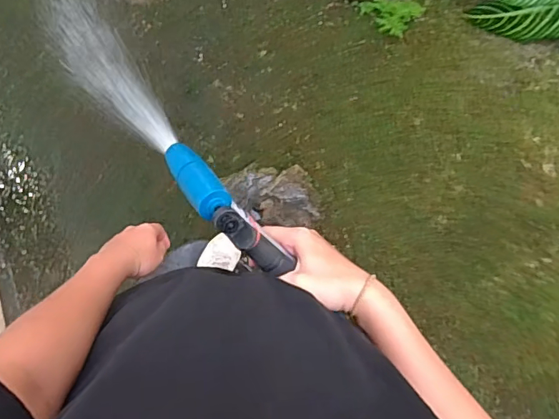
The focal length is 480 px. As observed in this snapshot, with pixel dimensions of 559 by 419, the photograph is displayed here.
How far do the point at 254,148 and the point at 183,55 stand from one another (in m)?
0.303

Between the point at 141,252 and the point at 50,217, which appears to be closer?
the point at 141,252

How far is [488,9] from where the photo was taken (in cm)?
112.1

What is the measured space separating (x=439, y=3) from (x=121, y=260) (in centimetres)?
104.3

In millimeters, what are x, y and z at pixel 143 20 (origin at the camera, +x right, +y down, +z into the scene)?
(-357, -492, 1205)

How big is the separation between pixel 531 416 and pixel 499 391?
10.2 centimetres

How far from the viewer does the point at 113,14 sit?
1.175m

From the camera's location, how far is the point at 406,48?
117.5 cm

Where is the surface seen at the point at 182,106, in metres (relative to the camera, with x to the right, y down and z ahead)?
(-0.249, -0.263, 1.198)

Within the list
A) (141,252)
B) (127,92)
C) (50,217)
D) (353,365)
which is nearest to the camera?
(353,365)

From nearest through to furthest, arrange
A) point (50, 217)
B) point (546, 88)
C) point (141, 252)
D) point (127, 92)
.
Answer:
point (141, 252), point (127, 92), point (546, 88), point (50, 217)

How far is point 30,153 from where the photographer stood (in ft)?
3.908

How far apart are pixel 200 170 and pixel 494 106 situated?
0.863 meters

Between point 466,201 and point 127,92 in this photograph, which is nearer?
point 127,92

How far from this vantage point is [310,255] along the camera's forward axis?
423 mm

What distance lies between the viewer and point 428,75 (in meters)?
1.151

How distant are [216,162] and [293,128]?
0.211 metres

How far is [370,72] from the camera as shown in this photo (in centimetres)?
119.0

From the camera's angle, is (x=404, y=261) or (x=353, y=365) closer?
(x=353, y=365)

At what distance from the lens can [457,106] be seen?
111.7 centimetres

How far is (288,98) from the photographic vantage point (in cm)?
121.6

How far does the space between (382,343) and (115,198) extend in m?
0.955

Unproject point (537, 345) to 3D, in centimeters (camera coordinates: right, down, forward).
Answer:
(57.4, 30.3, 119.4)
